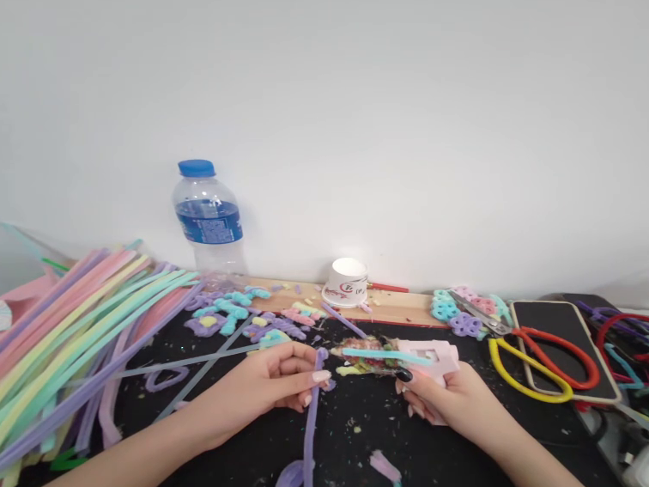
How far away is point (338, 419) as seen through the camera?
0.786 ft

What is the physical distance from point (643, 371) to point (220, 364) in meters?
0.497

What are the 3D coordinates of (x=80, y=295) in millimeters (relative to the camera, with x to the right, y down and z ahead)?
(-264, 78, 311)

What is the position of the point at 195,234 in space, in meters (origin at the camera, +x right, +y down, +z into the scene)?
(-0.142, -0.011, 0.318)

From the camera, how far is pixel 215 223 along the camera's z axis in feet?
1.007

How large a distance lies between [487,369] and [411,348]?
16.4 cm

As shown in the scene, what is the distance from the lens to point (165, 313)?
34.9cm

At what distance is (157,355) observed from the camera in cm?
30.2

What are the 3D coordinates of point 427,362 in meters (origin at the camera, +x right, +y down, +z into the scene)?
(0.087, 0.135, 0.211)

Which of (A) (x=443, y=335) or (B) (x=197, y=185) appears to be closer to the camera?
(B) (x=197, y=185)

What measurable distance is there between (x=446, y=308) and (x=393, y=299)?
0.079 m

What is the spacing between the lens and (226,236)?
32.5 centimetres

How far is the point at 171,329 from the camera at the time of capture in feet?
1.083

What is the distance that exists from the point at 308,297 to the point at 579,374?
0.354 meters

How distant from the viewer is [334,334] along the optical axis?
0.335m

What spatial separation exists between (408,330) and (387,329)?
1.15 inches

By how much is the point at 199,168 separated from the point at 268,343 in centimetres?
26.0

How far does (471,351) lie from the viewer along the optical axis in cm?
32.3

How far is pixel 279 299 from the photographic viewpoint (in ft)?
1.321
